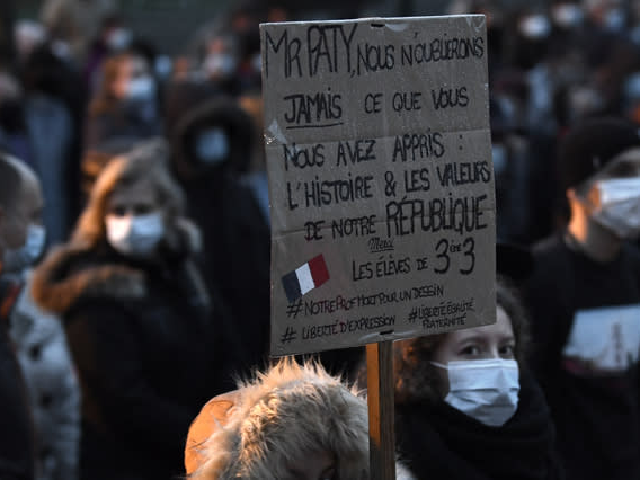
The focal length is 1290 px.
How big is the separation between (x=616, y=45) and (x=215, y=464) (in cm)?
1119

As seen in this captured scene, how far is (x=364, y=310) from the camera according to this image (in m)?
2.90

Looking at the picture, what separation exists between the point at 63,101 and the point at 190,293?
488 cm

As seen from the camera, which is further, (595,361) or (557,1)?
(557,1)

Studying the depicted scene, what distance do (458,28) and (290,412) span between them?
0.98 metres

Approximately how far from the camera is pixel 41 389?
5637 millimetres

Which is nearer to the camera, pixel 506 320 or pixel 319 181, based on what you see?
pixel 319 181

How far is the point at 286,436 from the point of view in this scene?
2804 millimetres

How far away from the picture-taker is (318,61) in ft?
9.14

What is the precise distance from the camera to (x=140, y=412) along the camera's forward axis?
524 cm

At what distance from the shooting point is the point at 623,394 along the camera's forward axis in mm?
5121

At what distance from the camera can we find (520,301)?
15.0ft

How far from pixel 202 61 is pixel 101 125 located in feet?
12.8

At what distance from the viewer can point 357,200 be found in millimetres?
2866

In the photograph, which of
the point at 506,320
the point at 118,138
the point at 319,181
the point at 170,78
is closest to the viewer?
the point at 319,181

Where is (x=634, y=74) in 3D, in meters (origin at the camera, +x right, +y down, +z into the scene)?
(2.73, -1.43, 11.08)

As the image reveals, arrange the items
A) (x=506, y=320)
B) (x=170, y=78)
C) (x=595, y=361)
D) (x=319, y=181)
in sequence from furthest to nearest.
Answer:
(x=170, y=78), (x=595, y=361), (x=506, y=320), (x=319, y=181)

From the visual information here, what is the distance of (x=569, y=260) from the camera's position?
5.22 metres

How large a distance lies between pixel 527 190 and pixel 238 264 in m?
3.60

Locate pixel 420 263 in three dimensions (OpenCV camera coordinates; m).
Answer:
(0.23, 0.05, 2.98)

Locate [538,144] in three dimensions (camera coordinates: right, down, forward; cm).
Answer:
(173, -76, 1021)

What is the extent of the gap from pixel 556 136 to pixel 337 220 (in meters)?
7.79

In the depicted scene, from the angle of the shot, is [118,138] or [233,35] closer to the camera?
[118,138]
